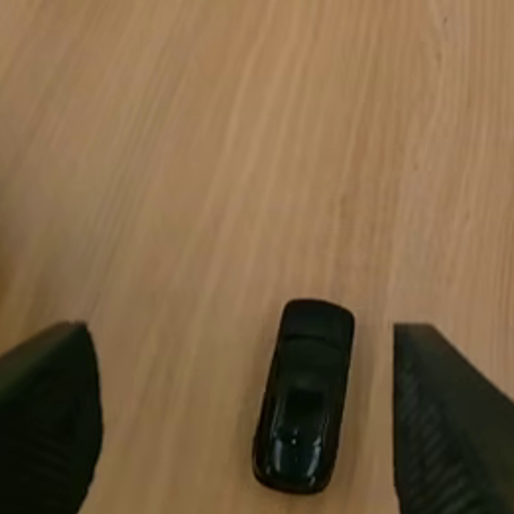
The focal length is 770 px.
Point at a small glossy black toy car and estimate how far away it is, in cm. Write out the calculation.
Position in the image: (302, 406)
Edges: (286, 492), (324, 302)
Span in the image = sqrt((324 - 286)^2 + (492 - 302)^2) = 194 px
Physical span: about 6.6 cm
Depth = focal length * physical span / span in the image = 770 * 6.6 / 194 = 26.2 cm
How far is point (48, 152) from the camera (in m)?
0.321
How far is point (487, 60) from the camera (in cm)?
37.2
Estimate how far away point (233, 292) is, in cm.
29.6
